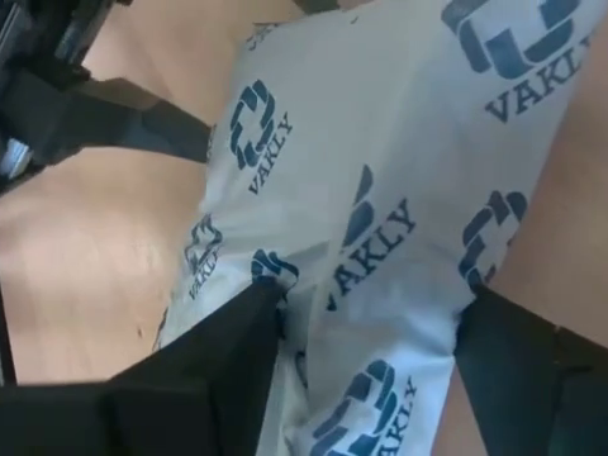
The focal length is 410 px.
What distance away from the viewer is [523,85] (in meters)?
0.08

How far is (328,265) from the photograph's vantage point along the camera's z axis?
8.6 cm

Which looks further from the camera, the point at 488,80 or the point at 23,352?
the point at 23,352

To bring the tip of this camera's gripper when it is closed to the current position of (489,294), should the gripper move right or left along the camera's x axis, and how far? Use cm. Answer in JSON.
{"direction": "right", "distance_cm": 2.3}

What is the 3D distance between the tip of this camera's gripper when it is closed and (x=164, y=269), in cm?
13.2

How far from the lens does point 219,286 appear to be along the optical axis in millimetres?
111

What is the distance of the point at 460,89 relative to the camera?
0.08 metres

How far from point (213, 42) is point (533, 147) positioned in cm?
17.4

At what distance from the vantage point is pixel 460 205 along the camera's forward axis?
0.09 metres

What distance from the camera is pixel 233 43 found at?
197 mm

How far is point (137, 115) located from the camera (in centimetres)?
13.8

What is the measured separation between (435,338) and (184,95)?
7.26 inches

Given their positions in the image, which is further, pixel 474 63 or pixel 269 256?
pixel 269 256

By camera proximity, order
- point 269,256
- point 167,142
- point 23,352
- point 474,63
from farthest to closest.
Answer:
point 23,352
point 167,142
point 269,256
point 474,63

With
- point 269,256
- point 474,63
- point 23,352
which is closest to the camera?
point 474,63

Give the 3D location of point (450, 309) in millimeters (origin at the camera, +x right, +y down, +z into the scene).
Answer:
(33, 18, 89)

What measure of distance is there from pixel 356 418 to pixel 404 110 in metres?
0.07

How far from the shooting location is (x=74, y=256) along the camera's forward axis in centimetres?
27.3

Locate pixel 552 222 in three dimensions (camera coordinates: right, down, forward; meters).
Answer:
(0.065, -0.001, 0.102)

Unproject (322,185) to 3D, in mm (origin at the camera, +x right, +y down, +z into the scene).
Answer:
(4, -10, 93)

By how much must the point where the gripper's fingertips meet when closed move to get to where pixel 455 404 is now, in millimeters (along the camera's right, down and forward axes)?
(26, 31, 3)

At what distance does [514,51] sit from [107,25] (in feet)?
0.99

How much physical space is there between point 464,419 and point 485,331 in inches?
1.75

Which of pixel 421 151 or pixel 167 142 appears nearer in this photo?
pixel 421 151

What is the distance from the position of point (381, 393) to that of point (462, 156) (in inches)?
2.12

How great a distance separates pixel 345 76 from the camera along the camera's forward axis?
9.4 cm

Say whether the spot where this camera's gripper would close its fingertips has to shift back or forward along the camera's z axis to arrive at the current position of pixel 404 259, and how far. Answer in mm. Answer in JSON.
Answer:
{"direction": "back", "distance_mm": 24}
